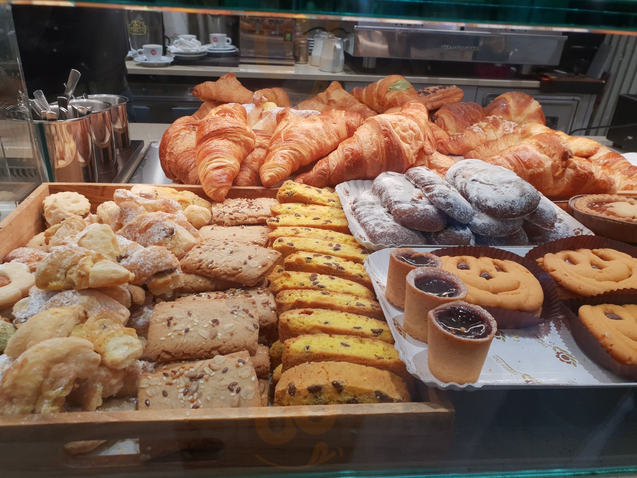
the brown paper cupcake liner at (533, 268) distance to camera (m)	0.472
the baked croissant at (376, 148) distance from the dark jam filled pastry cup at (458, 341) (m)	0.336
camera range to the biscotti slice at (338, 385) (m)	0.370
